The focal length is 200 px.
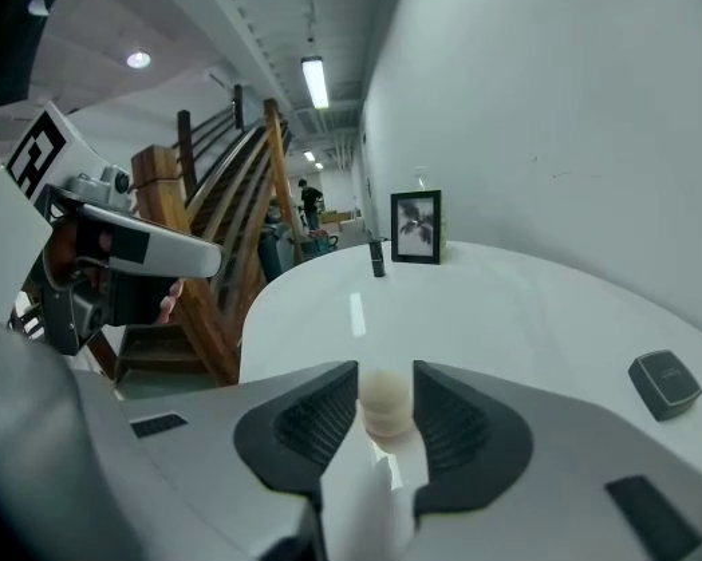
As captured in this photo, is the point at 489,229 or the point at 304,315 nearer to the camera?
the point at 304,315

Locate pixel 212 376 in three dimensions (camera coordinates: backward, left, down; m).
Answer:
(-1.090, 0.850, 0.581)

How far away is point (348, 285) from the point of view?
391 millimetres

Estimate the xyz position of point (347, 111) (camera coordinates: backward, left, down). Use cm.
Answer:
(-295.4, 15.8, -296.1)

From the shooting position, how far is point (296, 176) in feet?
12.799

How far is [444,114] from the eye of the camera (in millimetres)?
615

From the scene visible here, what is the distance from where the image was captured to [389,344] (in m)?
0.229

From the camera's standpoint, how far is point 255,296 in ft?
6.026

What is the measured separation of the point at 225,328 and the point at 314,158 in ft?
12.363

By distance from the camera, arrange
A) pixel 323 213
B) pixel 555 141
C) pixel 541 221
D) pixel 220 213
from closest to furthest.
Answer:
pixel 555 141, pixel 541 221, pixel 220 213, pixel 323 213

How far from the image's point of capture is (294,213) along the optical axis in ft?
9.492

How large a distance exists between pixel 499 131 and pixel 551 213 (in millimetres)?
277

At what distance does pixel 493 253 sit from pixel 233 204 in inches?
76.98

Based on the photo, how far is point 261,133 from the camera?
2.063 metres

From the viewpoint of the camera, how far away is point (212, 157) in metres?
3.061

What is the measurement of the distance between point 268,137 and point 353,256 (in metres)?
2.656

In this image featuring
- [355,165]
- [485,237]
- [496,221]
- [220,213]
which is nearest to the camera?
[496,221]

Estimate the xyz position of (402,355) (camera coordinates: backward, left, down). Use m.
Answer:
(-0.208, -0.054, 0.081)

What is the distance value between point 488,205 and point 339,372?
0.661 m

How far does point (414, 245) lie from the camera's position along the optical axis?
1.394 feet

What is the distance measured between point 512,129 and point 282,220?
2.880m

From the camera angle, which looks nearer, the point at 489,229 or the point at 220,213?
the point at 489,229

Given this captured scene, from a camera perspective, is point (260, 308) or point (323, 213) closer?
point (260, 308)
